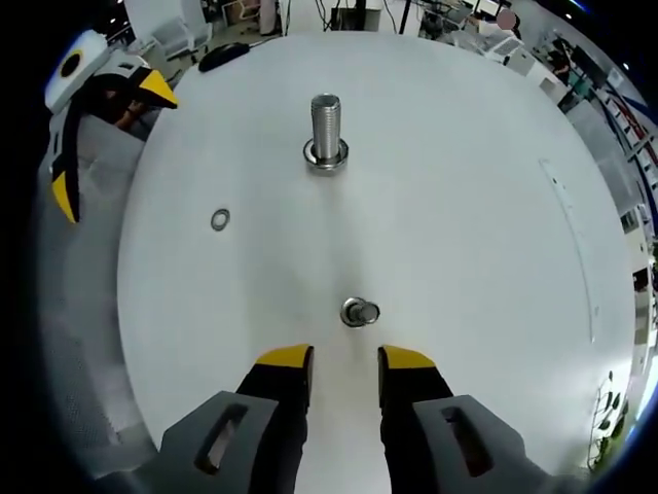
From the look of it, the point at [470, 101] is 22.6 centimetres from the camera.
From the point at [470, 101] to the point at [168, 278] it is 43.5 centimetres.
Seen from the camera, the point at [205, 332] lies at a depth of 13.4 centimetres.
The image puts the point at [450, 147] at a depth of 18.9 centimetres.
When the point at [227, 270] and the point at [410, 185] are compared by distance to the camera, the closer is the point at [227, 270].
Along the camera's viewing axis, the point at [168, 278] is 14.4 centimetres out.
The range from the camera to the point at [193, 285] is 14.3 centimetres.
